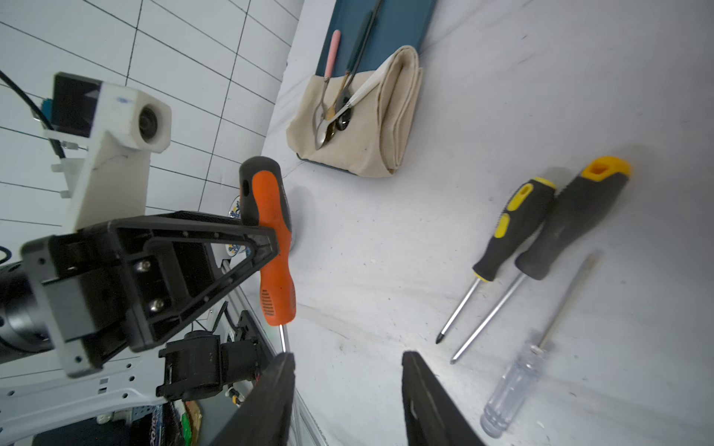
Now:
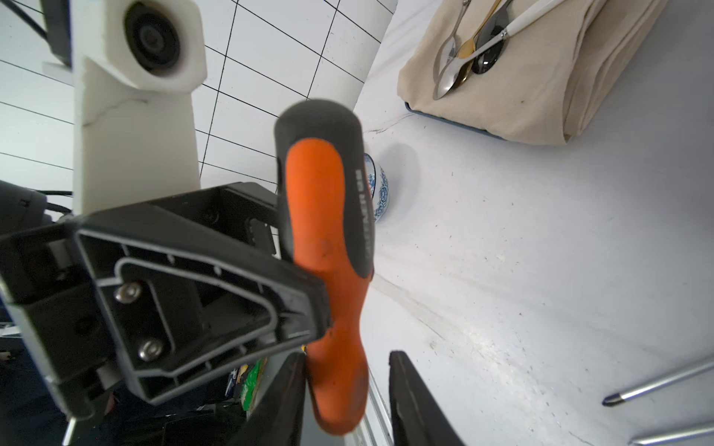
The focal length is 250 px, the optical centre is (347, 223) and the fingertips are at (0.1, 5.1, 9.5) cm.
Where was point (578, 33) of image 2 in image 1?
[377, 109]
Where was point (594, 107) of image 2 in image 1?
[400, 150]
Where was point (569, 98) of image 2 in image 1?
[383, 147]
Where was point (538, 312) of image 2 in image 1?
[398, 294]
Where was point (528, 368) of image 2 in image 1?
[399, 337]
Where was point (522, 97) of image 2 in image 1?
[365, 146]
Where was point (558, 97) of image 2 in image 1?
[377, 147]
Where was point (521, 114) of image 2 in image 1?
[365, 157]
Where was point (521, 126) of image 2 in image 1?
[365, 166]
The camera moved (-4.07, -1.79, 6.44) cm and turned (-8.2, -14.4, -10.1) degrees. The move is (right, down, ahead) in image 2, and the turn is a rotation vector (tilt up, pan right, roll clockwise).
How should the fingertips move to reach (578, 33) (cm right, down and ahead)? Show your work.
Same point in image 1: (377, 109)
Lens distortion: small
Without the rotation = (377, 109) rotated by (8.2, 14.4, 10.1) degrees = (477, 65)
Shift in x = 477 − 578 = -101 px
Pixels from centre = 477 − 347 = 130 px
Depth = (focal length × move right − pixels from centre × move ahead) / shift = (250 × (-4.07) − 130 × 6.44) / (-101) = (-1017.5 − 837.2) / (-101) = -1854.7 / (-101) = 18.4 cm
Right of the camera ≈ 17.0 cm
Down from the camera ≈ -13.1 cm
Offset = (right, down, depth) − fingertips = (17.0, -13.1, 18.4) − (0.1, 5.1, 9.5) = (16.9, -18.2, 8.9) cm
Is that point where the fingertips would close? no
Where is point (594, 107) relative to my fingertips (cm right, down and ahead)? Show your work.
Same point in image 1: (400, 150)
Lens distortion: small
Without the rotation = (400, 150) rotated by (8.2, 14.4, 10.1) degrees = (494, 118)
Shift in x = 494 − 594 = -100 px
Pixels from centre = 494 − 347 = 147 px
Depth = (focal length × move right − pixels from centre × move ahead) / shift = (250 × (-4.07) − 147 × 6.44) / (-100) = (-1017.5 − 946.68) / (-100) = -1964.18 / (-100) = 19.6 cm
Right of the camera ≈ 19.4 cm
Down from the camera ≈ -8.6 cm
Offset = (right, down, depth) − fingertips = (19.4, -8.6, 19.6) − (0.1, 5.1, 9.5) = (19.3, -13.7, 10.1) cm
Is that point where the fingertips would close? no
